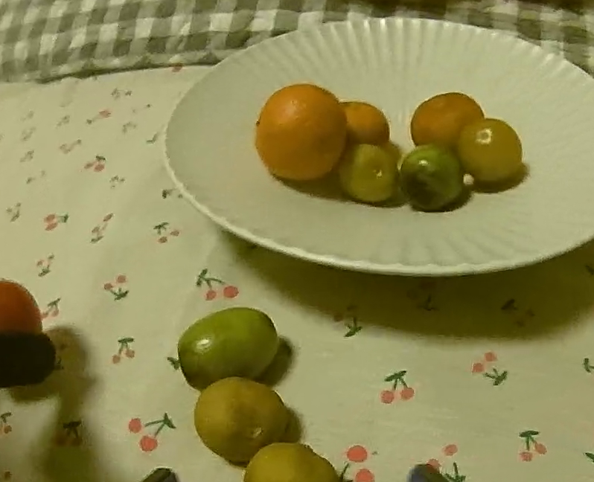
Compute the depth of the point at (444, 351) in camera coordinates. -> Roughly 187 mm from the viewpoint.
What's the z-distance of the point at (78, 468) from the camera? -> Maybe 168 mm.
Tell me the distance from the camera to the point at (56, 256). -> The point at (56, 256) sits about 252 mm away.
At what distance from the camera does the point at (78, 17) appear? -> Maybe 397 mm.
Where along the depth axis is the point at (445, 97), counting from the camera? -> 252 mm or so.
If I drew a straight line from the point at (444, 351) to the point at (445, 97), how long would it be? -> Best guess: 126 mm.
